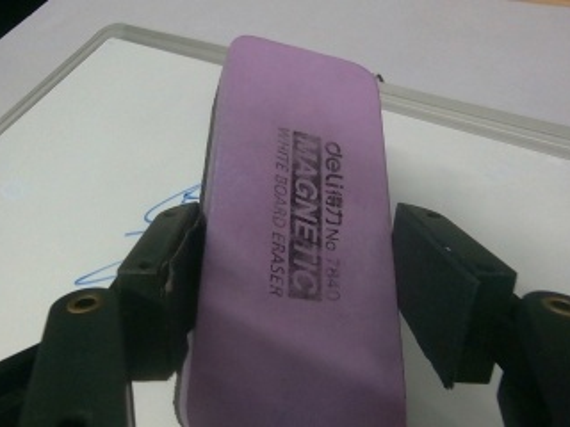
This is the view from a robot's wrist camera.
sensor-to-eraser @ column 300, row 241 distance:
9 centimeters.
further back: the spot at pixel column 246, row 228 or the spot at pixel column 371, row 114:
The spot at pixel column 371, row 114.
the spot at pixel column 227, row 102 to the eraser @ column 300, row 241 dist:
4 centimeters.
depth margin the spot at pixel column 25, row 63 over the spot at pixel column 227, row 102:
26 centimeters.
